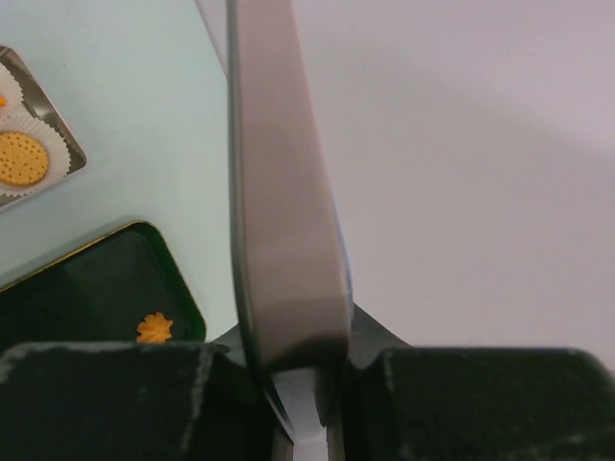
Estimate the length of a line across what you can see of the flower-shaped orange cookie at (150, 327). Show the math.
Real size ≈ 3.5 cm
Edges: (137, 327), (169, 327)
Apparent size = 169 - 137 = 32 px
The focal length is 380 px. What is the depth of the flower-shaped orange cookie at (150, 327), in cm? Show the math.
Distance from the camera = focal length × real size / apparent size = 380 × 3.5 / 32 = 41.6 cm
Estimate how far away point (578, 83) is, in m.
0.41
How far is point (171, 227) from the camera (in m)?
0.48
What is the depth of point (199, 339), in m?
0.48
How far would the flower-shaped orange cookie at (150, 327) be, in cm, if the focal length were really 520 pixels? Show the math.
Distance from the camera = focal length × real size / apparent size = 520 × 3.5 / 32 = 56.9 cm
